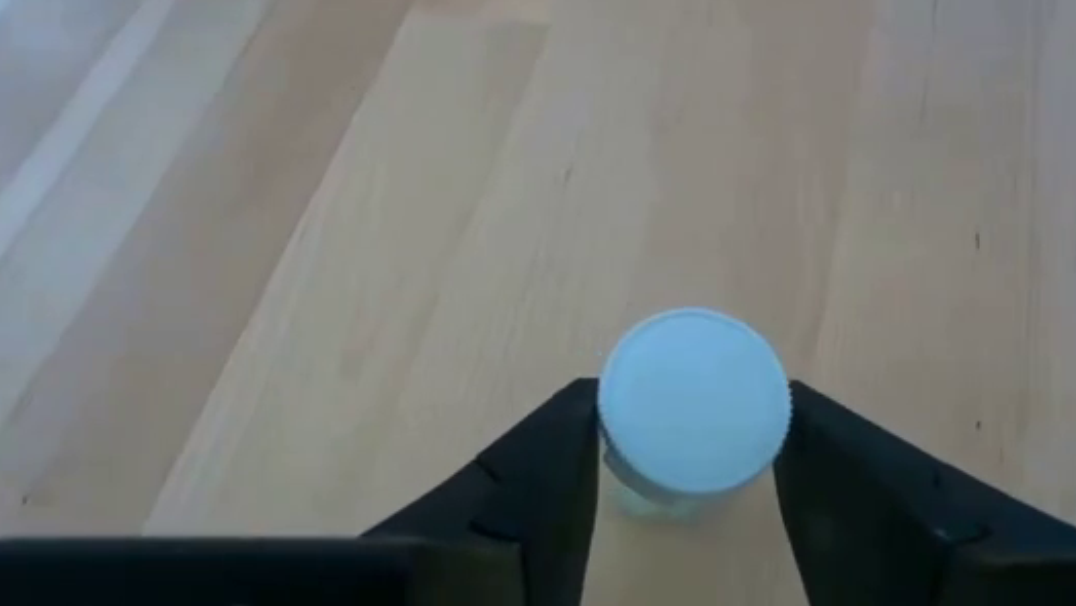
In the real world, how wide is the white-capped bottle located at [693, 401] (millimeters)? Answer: 27 mm
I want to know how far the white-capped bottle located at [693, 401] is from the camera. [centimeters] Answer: 9.3 cm
